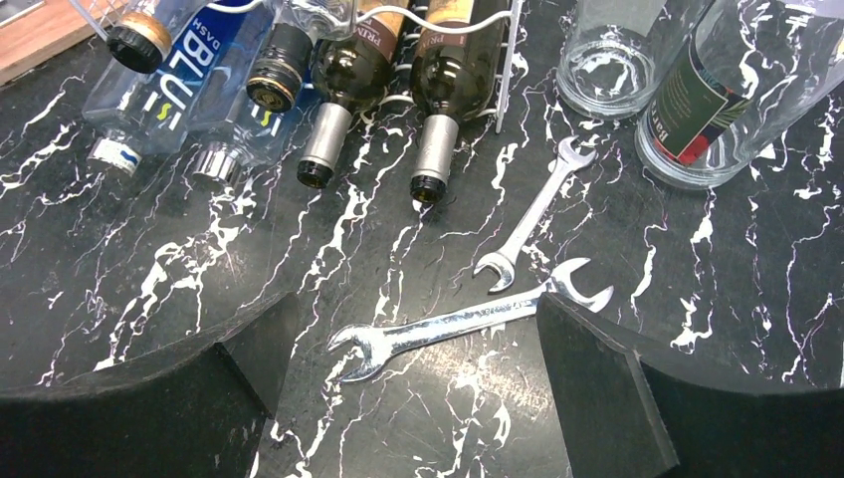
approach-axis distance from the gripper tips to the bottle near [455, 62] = 26.2 cm
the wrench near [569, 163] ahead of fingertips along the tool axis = 22.2 cm
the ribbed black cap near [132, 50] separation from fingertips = 24.5 cm
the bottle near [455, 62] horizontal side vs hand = Right
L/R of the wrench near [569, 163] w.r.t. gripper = Right
